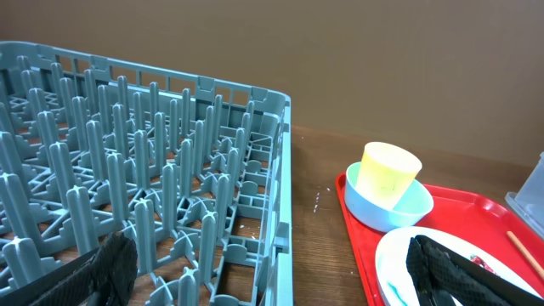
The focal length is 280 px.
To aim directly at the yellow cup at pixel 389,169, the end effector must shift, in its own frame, down.
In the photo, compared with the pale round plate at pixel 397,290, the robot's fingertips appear higher.
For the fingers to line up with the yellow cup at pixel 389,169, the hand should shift 14.7 centimeters to the right.
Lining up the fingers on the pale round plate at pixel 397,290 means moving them 12.5 centimeters to the right and 17.0 centimeters down.
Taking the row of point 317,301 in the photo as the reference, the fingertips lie above it.
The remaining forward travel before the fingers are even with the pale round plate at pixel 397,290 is 11.5 centimeters.
